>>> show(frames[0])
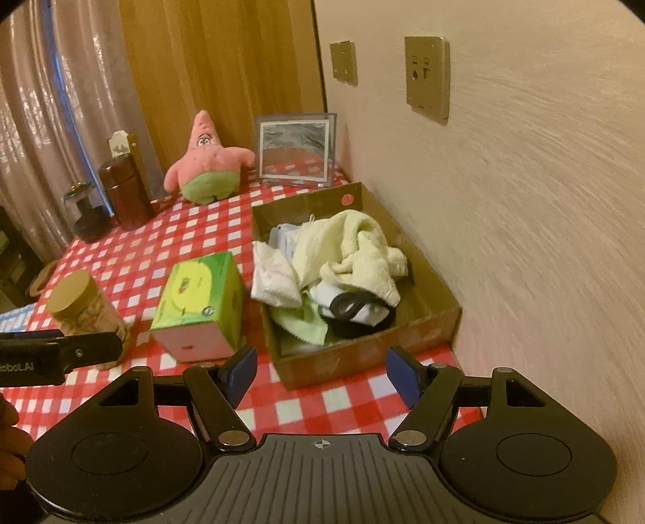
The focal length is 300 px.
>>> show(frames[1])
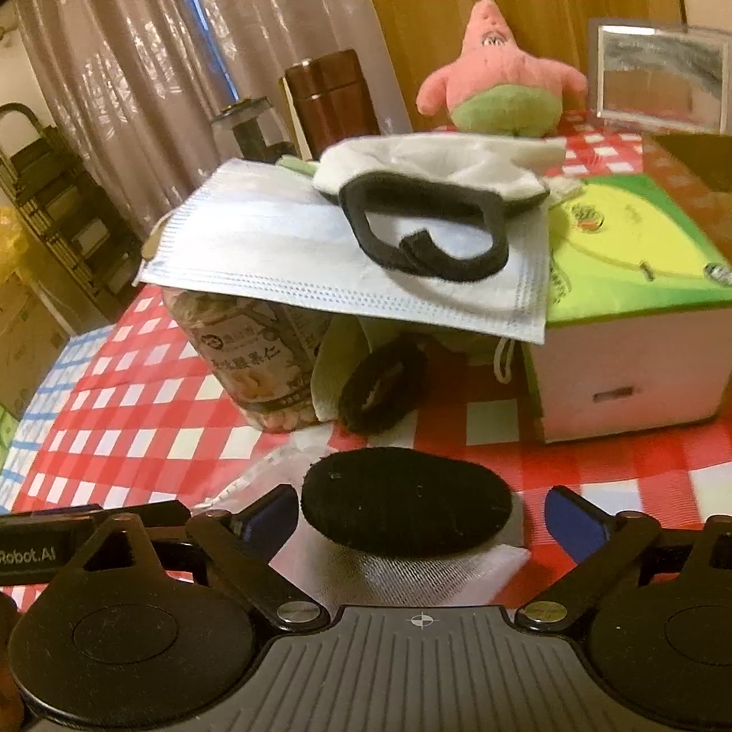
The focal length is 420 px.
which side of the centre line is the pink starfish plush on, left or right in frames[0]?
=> left
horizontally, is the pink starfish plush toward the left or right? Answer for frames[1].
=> right
